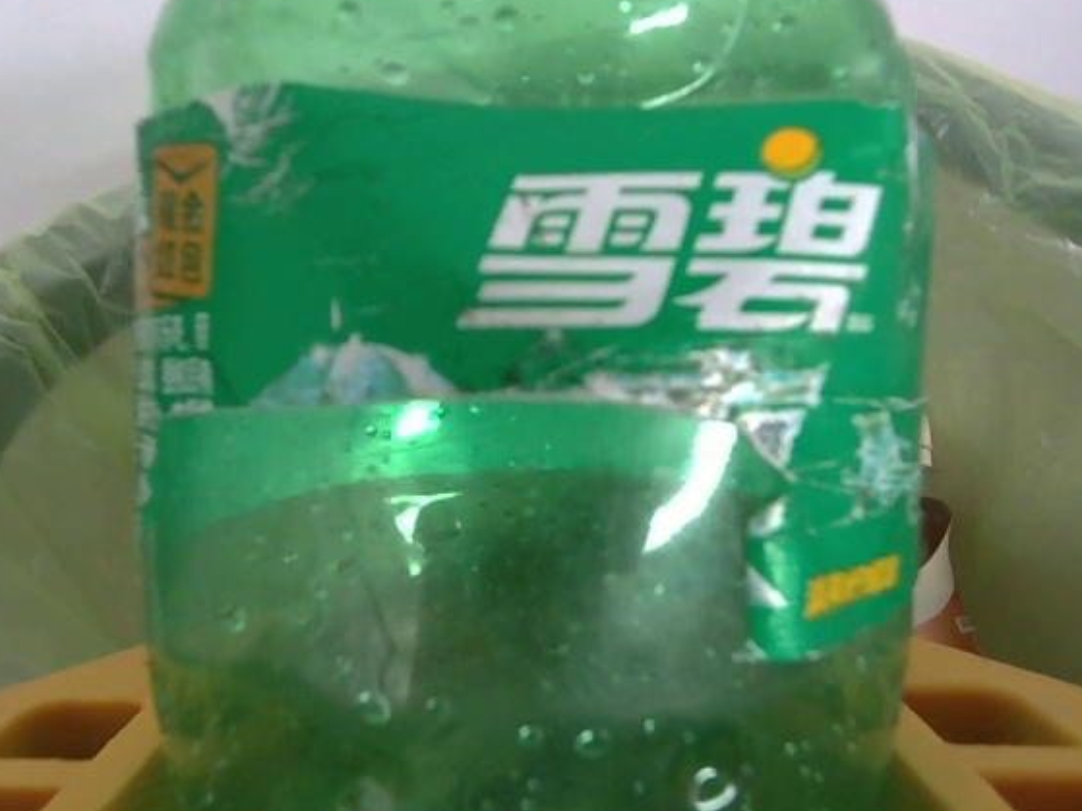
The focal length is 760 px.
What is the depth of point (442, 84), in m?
0.061
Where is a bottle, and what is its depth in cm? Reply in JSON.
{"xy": [535, 237], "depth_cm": 5.3}
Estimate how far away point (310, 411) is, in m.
0.054
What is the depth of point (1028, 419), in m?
0.188
